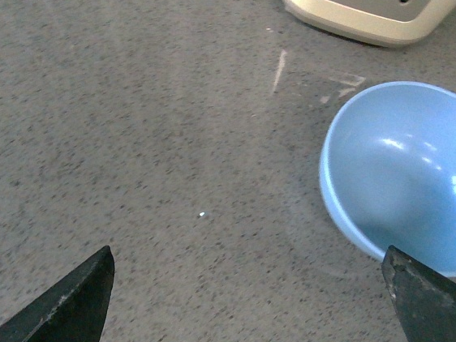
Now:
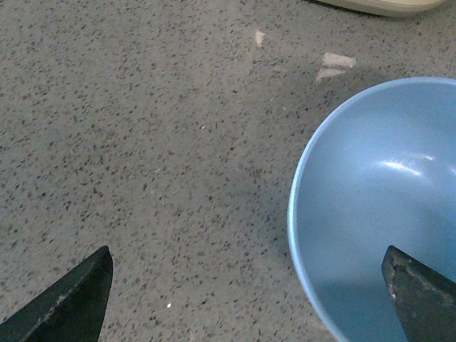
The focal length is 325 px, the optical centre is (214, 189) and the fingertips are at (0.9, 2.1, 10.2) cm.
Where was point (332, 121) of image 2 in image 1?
[346, 109]
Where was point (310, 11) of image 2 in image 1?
[328, 41]
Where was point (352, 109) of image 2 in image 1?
[360, 101]
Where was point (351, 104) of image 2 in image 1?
[360, 97]
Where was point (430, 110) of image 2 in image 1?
[413, 104]
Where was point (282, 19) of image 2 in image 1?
[309, 45]
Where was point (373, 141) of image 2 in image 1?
[374, 125]
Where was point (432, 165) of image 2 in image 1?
[412, 141]
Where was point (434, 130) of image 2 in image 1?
[415, 118]
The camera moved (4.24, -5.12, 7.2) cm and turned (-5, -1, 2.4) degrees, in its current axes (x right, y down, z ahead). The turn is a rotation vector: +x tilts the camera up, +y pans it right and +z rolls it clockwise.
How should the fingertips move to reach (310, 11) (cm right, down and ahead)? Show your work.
In image 1: (328, 41)
Lens distortion: small
With the camera's turn undone = (328, 41) rotated by (5, 1, -2.4) degrees = (333, -1)
Parallax in x = 333 - 310 = 23 px
Pixels from centre = 333 - 214 = 119 px
Depth = (focal length * move right - pixels from centre * move ahead) / parallax = (325 * 4.24 - 119 * 7.2) / 23 = (1378 - 856.8) / 23 = 521.2 / 23 = 22.7 cm
Right of the camera: about 6.8 cm
Down from the camera: about -12.6 cm
Offset = (right, down, depth) - fingertips = (6.8, -12.6, 22.7) - (0.9, 2.1, 10.2) = (5.9, -14.7, 12.5) cm
Between the fingers? no
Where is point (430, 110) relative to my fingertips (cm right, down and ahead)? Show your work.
In image 1: (413, 104)
Lens distortion: small
With the camera's turn undone = (413, 104) rotated by (5, 1, -2.4) degrees = (422, 63)
Parallax in y = 63 - 110 = -47 px
Pixels from centre = 63 - 189 = -126 px
Depth = (focal length * move down - pixels from centre * move ahead) / parallax = (325 * (-5.12) - (-126) * 7.2) / (-47) = (-1664 - (-907.2)) / (-47) = -756.8 / (-47) = 16.1 cm
Right of the camera: about 10.9 cm
Down from the camera: about -3.9 cm
Offset = (right, down, depth) - fingertips = (10.9, -3.9, 16.1) - (0.9, 2.1, 10.2) = (10.0, -6.0, 5.9) cm
Between the fingers? no
